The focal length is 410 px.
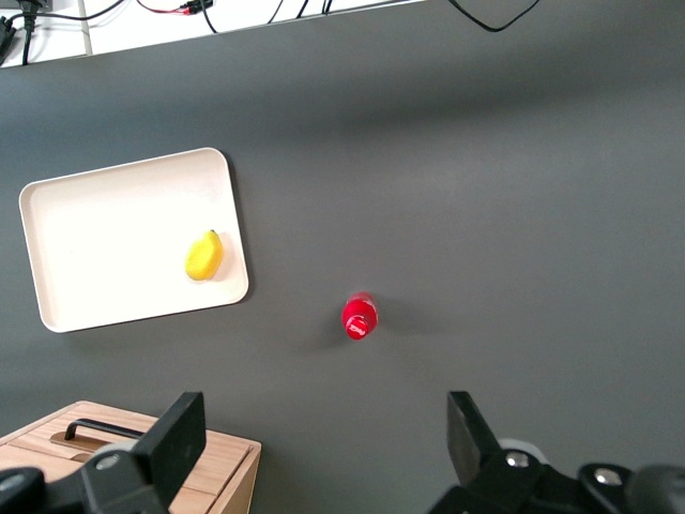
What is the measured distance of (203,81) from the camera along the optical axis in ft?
2.29

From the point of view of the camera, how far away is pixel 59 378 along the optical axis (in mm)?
717

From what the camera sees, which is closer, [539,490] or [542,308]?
[539,490]

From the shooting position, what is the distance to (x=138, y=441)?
110mm

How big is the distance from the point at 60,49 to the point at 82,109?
11.6 centimetres

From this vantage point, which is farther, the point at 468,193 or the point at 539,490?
the point at 468,193

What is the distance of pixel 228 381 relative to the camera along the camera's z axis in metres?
0.70

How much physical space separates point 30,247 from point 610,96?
1.01 metres

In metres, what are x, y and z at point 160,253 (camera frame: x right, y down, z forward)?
(-0.320, -0.008, 0.703)

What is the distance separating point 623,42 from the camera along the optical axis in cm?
66.7

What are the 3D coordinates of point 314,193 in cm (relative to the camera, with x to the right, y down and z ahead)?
(-5.6, -10.8, 69.2)

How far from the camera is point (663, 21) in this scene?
66.4 centimetres

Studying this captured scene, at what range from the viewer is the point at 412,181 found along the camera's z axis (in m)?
0.68

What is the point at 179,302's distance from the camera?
0.70 metres

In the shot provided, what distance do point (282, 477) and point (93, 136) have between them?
67.2cm

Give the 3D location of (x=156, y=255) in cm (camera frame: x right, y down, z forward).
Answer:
(-32.6, -0.4, 70.3)

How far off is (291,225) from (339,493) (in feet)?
1.52

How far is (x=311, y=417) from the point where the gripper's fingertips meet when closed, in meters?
0.59

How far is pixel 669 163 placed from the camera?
2.188 ft

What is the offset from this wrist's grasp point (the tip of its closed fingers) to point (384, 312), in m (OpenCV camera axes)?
(0.072, 0.038, 0.536)

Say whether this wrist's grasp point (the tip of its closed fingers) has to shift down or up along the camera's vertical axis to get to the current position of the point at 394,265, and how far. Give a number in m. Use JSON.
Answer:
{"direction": "up", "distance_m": 0.041}

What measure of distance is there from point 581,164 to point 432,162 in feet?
0.80

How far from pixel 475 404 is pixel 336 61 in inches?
24.39

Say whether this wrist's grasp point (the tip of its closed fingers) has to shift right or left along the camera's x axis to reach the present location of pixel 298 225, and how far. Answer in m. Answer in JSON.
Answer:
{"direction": "left", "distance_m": 0.073}
